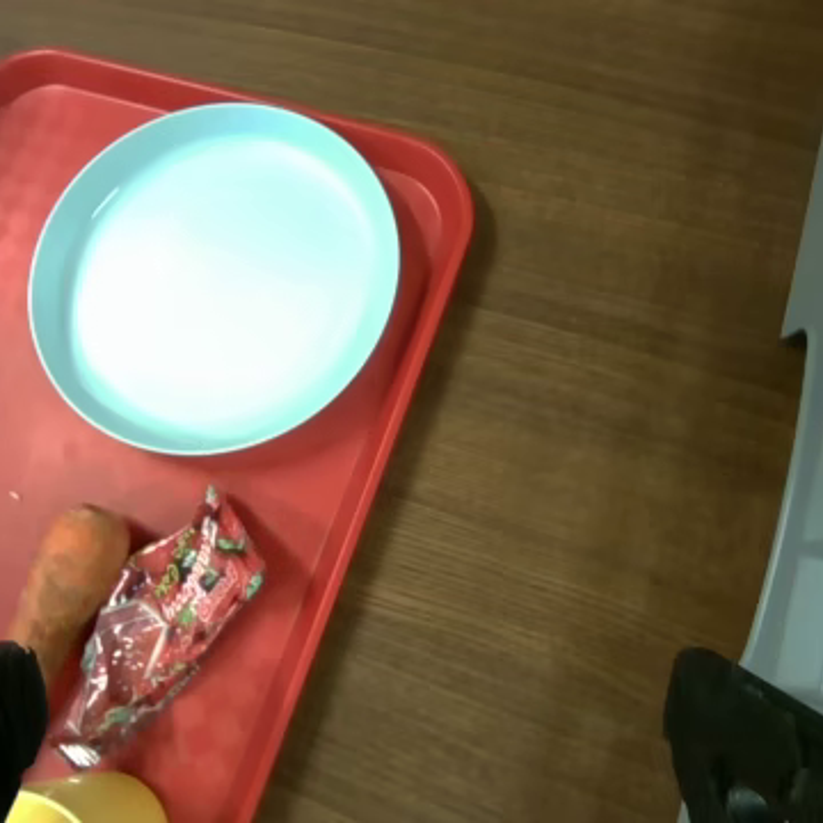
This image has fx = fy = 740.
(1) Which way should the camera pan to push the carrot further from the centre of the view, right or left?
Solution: right
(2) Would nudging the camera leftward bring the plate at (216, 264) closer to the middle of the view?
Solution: yes
